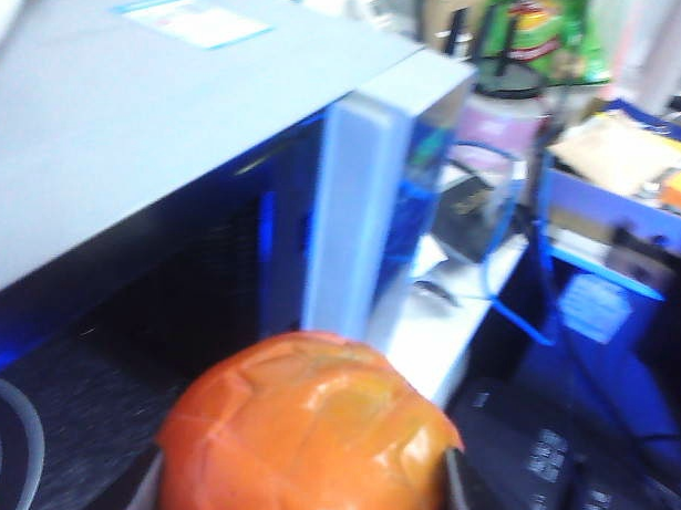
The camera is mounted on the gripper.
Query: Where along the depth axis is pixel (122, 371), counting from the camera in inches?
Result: About 13.6 inches.
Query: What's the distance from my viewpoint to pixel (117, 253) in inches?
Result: About 5.5 inches.
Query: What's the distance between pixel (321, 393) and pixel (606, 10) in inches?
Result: About 33.3 inches.
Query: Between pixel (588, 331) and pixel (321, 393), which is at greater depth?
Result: Pixel (588, 331).
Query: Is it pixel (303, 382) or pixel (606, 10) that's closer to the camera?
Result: Pixel (303, 382).
